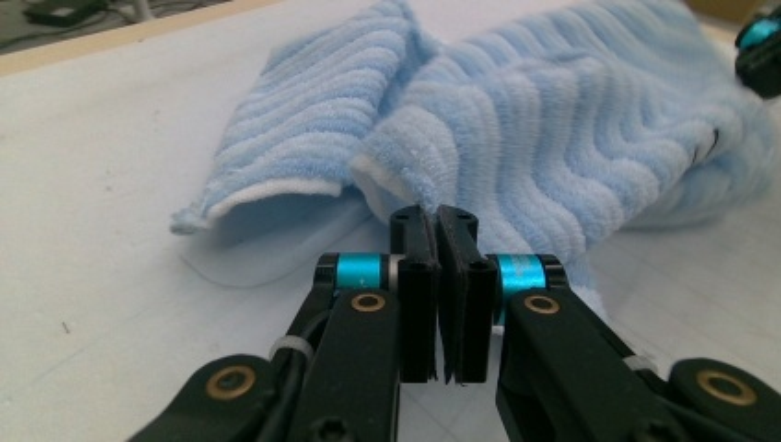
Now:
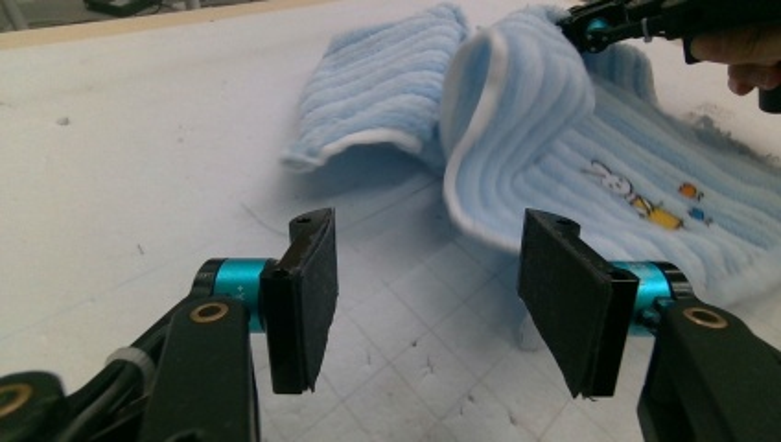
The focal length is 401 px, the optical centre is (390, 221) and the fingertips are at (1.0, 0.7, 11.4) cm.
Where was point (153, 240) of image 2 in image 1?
[80, 314]
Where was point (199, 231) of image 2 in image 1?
[133, 295]
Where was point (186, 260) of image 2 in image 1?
[120, 334]
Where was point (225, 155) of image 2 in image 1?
[159, 200]
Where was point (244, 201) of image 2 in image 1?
[182, 253]
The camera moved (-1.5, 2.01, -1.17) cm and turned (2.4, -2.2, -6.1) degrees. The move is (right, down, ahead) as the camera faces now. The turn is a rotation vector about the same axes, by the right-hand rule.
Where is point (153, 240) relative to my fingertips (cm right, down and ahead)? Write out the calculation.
Match in image 1: (80, 314)
Lens distortion: small
With the camera's turn undone = (80, 314) rotated by (-2.4, 2.2, 6.1) degrees = (93, 297)
Shift in x = 93 − 153 = -60 px
Pixels from centre = 93 − 390 = -297 px
Depth = (focal length × move right − pixels from centre × move ahead) / shift = (401 × (-1.5) − (-297) × (-1.17)) / (-60) = (-601.5 − 347.49) / (-60) = -948.99 / (-60) = 15.8 cm
Right of the camera = (x − centre x) × depth / focal length = (153 − 390) × 15.8 / 401 = -9.3 cm
Down from the camera = (y − centre y) × depth / focal length = (240 − 221) × 15.8 / 401 = 0.7 cm
From the fingertips = (right, down, depth) − fingertips = (-9.3, 0.7, 15.8) − (1.0, 0.7, 11.4) = (-10.3, 0.0, 4.4) cm
Between the fingers? no
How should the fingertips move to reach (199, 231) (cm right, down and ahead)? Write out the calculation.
Match in image 1: (133, 295)
Lens distortion: small
With the camera's turn undone = (133, 295) rotated by (-2.4, 2.2, 6.1) degrees = (145, 284)
Shift in x = 145 − 199 = -54 px
Pixels from centre = 145 − 390 = -245 px
Depth = (focal length × move right − pixels from centre × move ahead) / shift = (401 × (-1.5) − (-245) × (-1.17)) / (-54) = (-601.5 − 286.65) / (-54) = -888.15 / (-54) = 16.4 cm
Right of the camera = (x − centre x) × depth / focal length = (199 − 390) × 16.4 / 401 = -7.8 cm
Down from the camera = (y − centre y) × depth / focal length = (231 − 221) × 16.4 / 401 = 0.4 cm
From the fingertips = (right, down, depth) − fingertips = (-7.8, 0.4, 16.4) − (1.0, 0.7, 11.4) = (-8.8, -0.3, 5.0) cm
Between the fingers? no
